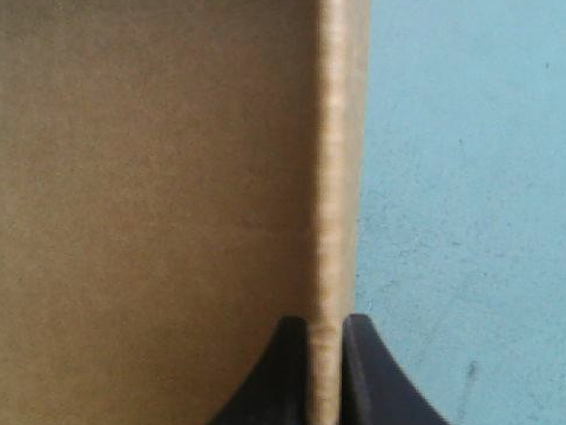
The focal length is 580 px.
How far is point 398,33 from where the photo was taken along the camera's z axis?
1.285 feet

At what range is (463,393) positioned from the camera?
0.34 metres

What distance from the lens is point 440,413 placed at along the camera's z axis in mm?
338

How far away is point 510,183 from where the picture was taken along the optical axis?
37.2 centimetres

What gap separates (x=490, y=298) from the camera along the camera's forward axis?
35.5cm

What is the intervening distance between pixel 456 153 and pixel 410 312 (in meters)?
0.11

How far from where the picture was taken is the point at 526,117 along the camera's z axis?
0.38 metres

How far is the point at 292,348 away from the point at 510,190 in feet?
1.01

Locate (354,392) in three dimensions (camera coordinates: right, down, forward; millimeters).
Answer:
(11, 27, 88)

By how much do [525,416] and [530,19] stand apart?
0.27m

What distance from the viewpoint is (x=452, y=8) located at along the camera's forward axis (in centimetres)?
39.8

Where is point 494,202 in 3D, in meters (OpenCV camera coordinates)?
(0.137, -0.006, 0.369)

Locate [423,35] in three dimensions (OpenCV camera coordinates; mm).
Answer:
(96, -121, 393)

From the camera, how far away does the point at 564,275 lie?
0.36 meters

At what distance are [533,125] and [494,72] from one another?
4.5 cm

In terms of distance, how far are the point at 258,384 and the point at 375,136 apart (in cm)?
30.1

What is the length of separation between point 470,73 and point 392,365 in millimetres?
334

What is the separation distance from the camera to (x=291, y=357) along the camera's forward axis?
99mm
